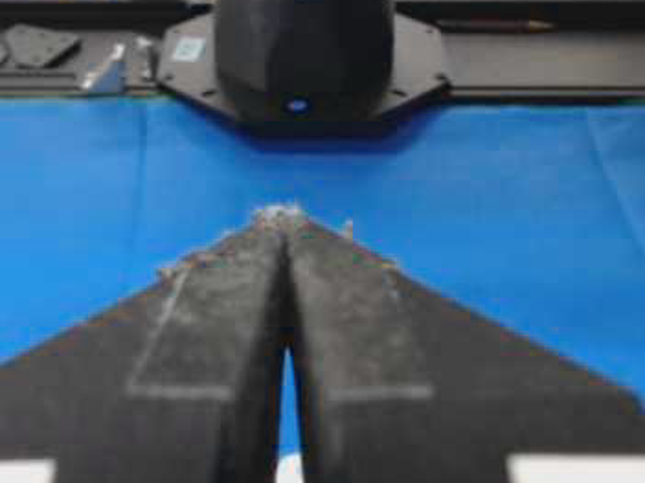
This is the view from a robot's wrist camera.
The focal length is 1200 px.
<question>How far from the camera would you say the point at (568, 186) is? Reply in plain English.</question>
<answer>The camera is 713 millimetres from the point at (568, 186).</answer>
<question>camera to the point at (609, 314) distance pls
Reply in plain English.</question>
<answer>Maybe 613 millimetres.</answer>
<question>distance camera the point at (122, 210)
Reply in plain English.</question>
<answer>Roughly 690 millimetres.</answer>
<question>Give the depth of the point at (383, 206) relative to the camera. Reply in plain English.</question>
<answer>Estimated at 695 millimetres.</answer>
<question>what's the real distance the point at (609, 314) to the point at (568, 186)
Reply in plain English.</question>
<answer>Estimated: 122 millimetres.</answer>
